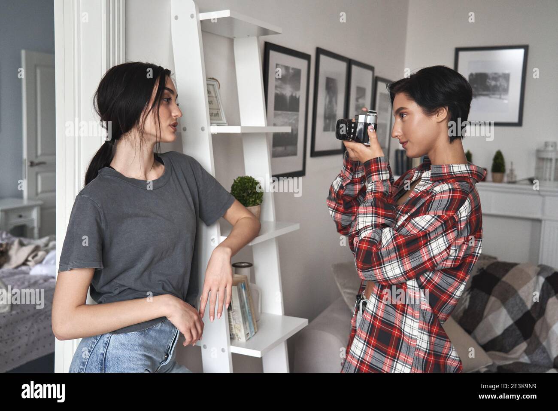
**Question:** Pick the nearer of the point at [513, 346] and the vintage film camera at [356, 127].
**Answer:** the vintage film camera at [356, 127]

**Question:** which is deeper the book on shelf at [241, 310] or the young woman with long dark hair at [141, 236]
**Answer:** the book on shelf

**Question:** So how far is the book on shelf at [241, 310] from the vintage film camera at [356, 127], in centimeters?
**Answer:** 65.2 centimeters

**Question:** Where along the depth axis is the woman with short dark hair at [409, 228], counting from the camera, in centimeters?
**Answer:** 212.3 centimeters

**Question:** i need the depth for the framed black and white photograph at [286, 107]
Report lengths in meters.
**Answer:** 3.164 meters

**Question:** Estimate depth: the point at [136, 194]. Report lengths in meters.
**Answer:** 2.036 meters

